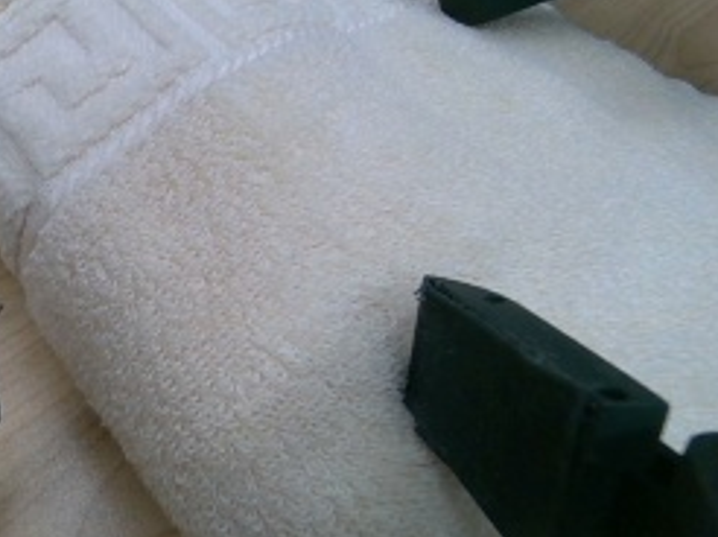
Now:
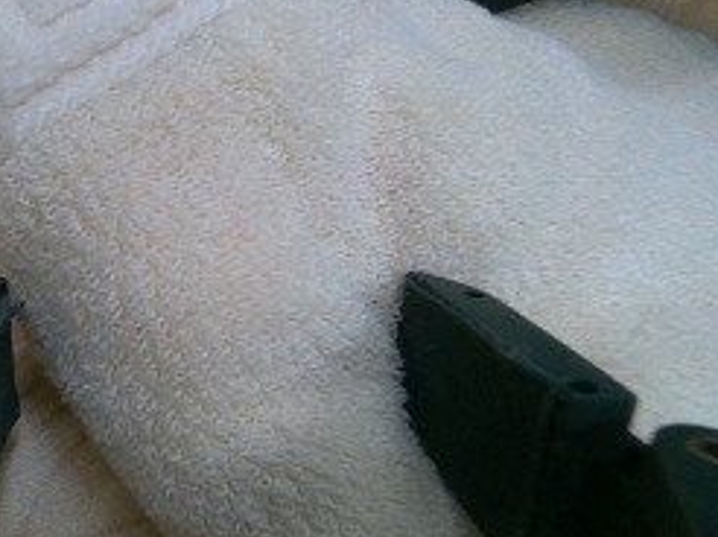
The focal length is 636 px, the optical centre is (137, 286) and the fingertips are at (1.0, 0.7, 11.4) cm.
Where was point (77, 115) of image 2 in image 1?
[99, 180]
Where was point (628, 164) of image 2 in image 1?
[604, 199]
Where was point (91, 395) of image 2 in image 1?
[119, 421]
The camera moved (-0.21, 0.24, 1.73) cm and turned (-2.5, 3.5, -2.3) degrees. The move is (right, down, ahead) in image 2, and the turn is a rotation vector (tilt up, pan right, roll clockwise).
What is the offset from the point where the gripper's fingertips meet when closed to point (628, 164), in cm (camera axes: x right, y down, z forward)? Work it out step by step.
In image 1: (604, 199)
Lens distortion: small
With the camera's turn undone = (604, 199) rotated by (2.5, -3.5, 2.3) degrees = (553, 192)
Disparity in x = 553 − 628 = -75 px
Pixels from centre = 553 − 137 = 416 px
Depth = (focal length × move right − pixels from centre × move ahead) / disparity = (636 × (-0.21) − 416 × 1.73) / (-75) = (-133.56 − 719.68) / (-75) = -853.24 / (-75) = 11.4 cm
Right of the camera = (x − centre x) × depth / focal length = (628 − 137) × 11.4 / 636 = 8.8 cm
Down from the camera = (y − centre y) × depth / focal length = (164 − 286) × 11.4 / 636 = -2.2 cm
From the fingertips = (right, down, depth) − fingertips = (8.8, -2.2, 11.4) − (1.0, 0.7, 11.4) = (7.8, -2.9, 0.0) cm
Would the fingertips close on that exact spot? no
